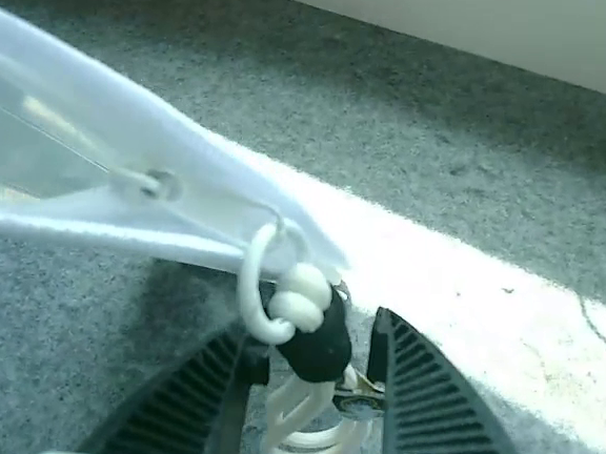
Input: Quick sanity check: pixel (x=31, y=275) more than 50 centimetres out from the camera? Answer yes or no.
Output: No.
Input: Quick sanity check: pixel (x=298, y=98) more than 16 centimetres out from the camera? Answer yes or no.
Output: Yes.
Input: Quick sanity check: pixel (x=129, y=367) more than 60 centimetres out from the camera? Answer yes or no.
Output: No.
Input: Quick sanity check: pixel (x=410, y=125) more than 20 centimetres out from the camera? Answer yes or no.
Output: Yes.
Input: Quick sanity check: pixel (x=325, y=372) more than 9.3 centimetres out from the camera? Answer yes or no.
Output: Yes.
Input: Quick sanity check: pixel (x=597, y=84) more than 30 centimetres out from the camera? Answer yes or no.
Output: Yes.
